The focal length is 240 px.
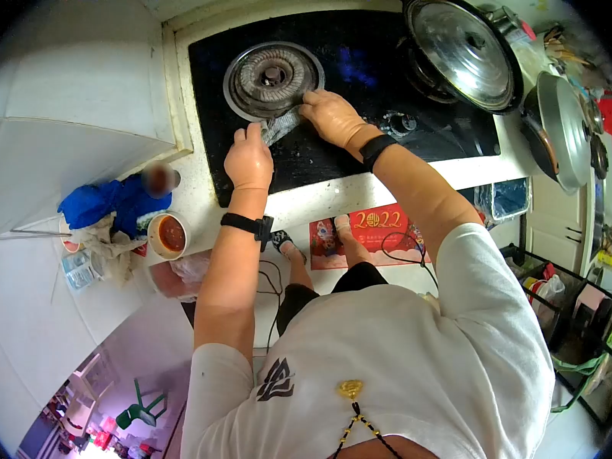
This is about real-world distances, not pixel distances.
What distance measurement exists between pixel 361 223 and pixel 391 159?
3.233ft

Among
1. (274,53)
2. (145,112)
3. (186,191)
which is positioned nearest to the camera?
(145,112)

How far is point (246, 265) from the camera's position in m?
0.345

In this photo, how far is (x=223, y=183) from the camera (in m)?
0.463

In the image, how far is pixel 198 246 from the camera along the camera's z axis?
486mm

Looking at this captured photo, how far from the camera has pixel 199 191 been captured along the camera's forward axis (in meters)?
0.474

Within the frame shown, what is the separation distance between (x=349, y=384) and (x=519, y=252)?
206.6cm

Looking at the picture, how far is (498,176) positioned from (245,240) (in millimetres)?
675

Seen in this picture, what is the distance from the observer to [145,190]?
41.2cm

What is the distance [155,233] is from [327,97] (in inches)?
17.89

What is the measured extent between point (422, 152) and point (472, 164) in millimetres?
157

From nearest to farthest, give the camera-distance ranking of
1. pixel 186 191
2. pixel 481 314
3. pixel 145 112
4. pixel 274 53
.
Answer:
pixel 481 314
pixel 145 112
pixel 274 53
pixel 186 191

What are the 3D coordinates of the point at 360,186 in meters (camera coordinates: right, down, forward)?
(0.116, -0.092, 0.494)

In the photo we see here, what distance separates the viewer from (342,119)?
37.0cm

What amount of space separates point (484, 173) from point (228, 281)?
0.658 meters

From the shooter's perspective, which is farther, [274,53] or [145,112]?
[274,53]

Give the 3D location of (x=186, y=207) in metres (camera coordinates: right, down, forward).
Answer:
(-0.266, -0.052, 0.476)

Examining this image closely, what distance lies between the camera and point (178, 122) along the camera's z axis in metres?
0.404

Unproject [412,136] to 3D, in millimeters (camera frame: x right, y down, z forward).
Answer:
(243, -216, 471)

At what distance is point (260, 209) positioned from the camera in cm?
39.8

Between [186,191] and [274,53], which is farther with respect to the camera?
[186,191]

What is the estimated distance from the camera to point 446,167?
0.490m
